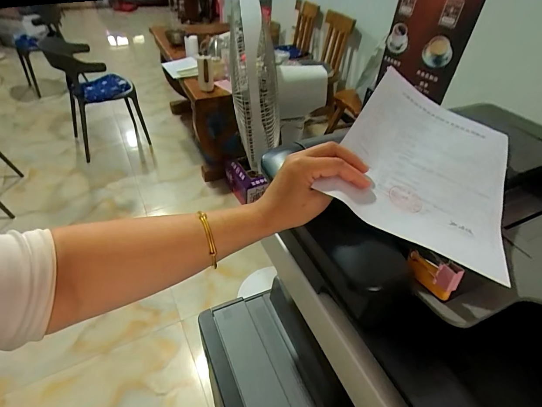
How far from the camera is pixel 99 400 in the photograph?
123.1 centimetres

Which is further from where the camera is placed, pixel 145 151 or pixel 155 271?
pixel 145 151

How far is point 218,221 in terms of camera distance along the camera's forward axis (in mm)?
333

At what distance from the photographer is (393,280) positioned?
11.88 inches

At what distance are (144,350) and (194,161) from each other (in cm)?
150.2

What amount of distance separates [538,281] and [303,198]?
283 mm

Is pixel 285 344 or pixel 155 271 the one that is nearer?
pixel 155 271

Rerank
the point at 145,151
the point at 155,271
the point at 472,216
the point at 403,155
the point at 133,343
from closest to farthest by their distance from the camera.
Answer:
the point at 155,271 < the point at 472,216 < the point at 403,155 < the point at 133,343 < the point at 145,151

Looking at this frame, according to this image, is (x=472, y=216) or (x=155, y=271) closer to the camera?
(x=155, y=271)

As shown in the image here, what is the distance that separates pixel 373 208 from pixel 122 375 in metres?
1.386

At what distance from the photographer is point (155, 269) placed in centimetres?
30.1

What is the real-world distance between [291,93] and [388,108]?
1.668 feet

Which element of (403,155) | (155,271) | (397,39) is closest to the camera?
(155,271)

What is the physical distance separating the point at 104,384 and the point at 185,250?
1.310 m

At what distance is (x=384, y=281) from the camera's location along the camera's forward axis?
11.80 inches

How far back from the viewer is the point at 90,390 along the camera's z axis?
49.09 inches

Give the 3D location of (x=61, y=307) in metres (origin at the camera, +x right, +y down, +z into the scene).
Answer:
(-0.180, 0.089, 0.269)

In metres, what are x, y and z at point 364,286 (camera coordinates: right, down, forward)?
(0.090, 0.080, 0.302)

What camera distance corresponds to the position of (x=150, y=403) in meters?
1.231

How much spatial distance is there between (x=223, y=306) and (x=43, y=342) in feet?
3.866

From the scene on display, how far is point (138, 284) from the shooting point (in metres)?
0.297

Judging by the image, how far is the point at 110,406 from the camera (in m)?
1.226

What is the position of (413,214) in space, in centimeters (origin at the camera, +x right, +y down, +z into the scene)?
(15.7, 1.2, 34.7)
